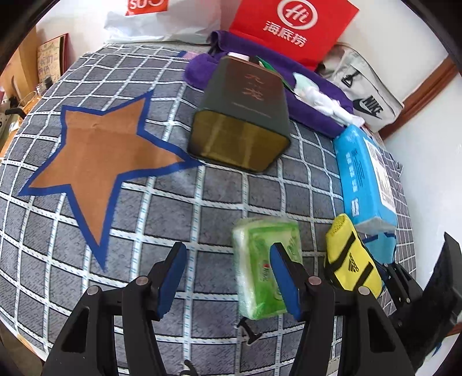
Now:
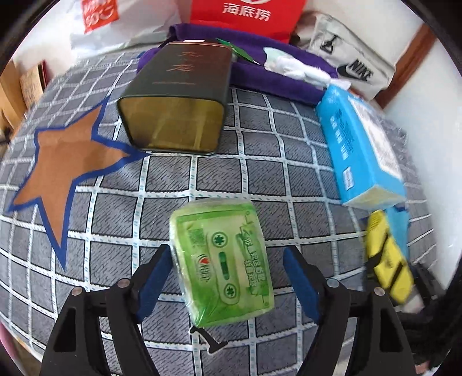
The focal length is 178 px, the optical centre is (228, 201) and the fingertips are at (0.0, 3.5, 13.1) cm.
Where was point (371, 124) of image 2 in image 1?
[378, 164]
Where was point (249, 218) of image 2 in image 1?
[294, 234]
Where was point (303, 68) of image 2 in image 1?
[332, 106]
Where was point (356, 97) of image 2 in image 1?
[369, 137]
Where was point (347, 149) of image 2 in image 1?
[358, 184]
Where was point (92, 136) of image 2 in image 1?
[138, 131]
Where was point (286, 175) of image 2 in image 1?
[311, 200]
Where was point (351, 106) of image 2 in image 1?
[365, 147]
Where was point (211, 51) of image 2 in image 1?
[269, 79]
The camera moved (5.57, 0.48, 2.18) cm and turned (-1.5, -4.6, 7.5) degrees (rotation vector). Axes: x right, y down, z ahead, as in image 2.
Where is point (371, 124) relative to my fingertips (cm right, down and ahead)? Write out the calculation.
Same point in image 1: (378, 164)
Lens distortion: too large to triangulate
Depth by eye ≈ 15.1 cm
Right of the camera ≈ 17.7 cm
Down from the camera ≈ -9.5 cm
From the fingertips = (right, down, depth) - fingertips = (17.7, -9.5, 15.1) - (0.0, 3.5, 13.1) = (17.7, -13.0, 2.0) cm
Between the fingers? no
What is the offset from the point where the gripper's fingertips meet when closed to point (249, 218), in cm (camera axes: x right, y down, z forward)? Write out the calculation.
Same point in image 1: (294, 234)
Lens distortion: too large to triangulate
Depth by eye ≈ 11.4 cm
Right of the camera = (x - centre x) * depth / focal length = (249 - 228) * 11.4 / 178 = 1.3 cm
Down from the camera = (y - centre y) * depth / focal length = (218 - 201) * 11.4 / 178 = 1.1 cm
From the fingertips = (right, down, depth) - fingertips = (1.3, 1.1, 11.4) - (0.0, 3.5, 13.1) = (1.3, -2.4, -1.7) cm
Between the fingers? no
